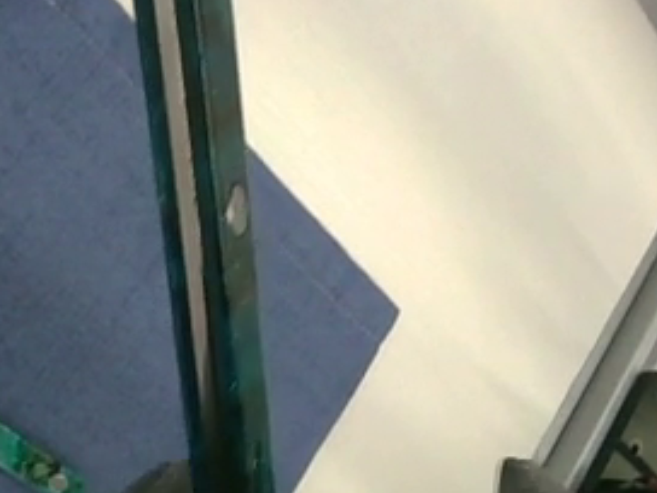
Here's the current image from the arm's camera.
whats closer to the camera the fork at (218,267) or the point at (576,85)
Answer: the fork at (218,267)
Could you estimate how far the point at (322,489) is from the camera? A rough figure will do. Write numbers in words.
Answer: four hundred five millimetres
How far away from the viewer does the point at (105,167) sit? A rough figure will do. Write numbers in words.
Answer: three hundred sixty millimetres
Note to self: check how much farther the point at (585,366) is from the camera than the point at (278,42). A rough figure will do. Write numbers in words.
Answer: one hundred three millimetres
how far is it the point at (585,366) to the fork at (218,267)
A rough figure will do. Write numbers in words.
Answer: four hundred thirty-nine millimetres
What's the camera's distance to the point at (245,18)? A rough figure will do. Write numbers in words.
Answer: four hundred seven millimetres
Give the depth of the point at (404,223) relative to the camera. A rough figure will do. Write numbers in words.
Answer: four hundred forty-eight millimetres
